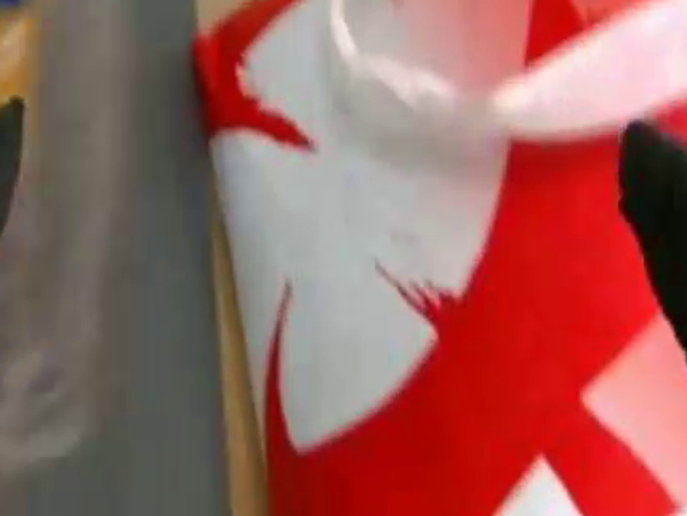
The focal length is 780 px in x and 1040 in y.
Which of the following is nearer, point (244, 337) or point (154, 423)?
point (154, 423)

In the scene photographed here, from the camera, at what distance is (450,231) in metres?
0.29

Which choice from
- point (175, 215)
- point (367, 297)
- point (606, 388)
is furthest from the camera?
point (175, 215)

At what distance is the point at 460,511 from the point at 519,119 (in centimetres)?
11.2

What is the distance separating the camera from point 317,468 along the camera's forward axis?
323mm

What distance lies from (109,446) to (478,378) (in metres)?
0.13

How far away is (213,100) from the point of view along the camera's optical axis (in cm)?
41.6

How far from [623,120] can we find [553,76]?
23 mm

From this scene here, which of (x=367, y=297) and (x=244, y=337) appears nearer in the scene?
(x=367, y=297)

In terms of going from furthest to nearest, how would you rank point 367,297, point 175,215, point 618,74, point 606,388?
point 175,215
point 367,297
point 606,388
point 618,74

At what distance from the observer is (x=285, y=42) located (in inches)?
15.13

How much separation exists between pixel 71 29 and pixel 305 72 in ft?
0.35

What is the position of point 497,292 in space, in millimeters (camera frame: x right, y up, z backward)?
(53, -8, -284)

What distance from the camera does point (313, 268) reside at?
0.34 metres

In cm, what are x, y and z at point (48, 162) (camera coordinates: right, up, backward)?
(-11.2, 2.7, -28.8)

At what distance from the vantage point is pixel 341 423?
1.039 ft

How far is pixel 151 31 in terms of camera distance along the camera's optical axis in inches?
16.21

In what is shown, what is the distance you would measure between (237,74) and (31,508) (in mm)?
221

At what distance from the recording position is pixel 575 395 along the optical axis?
0.903 ft

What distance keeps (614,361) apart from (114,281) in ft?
0.59

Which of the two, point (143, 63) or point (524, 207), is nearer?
point (524, 207)

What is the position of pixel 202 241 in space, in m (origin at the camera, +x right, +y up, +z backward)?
(-0.070, 0.007, -0.381)

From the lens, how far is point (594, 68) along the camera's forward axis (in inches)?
9.34
